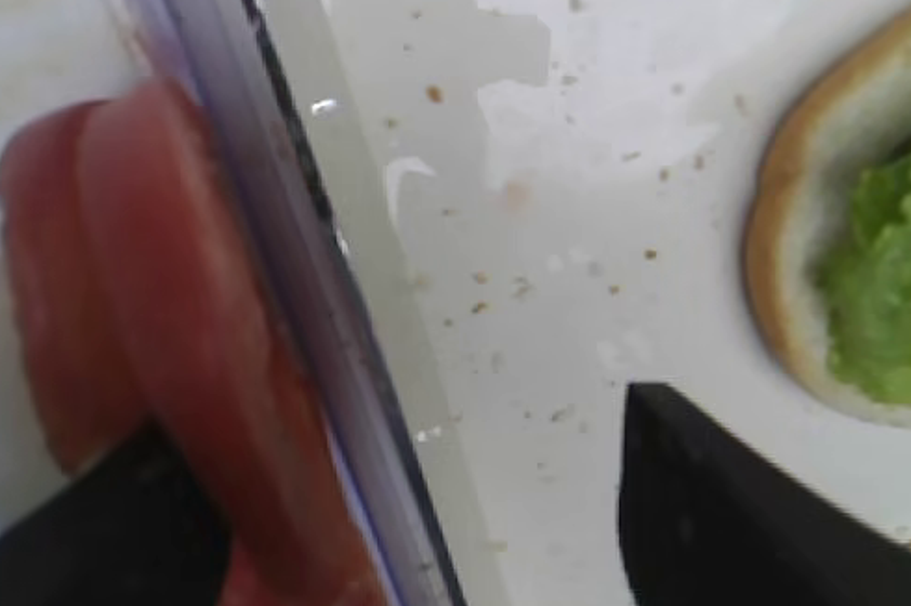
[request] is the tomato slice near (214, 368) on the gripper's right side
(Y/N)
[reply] N
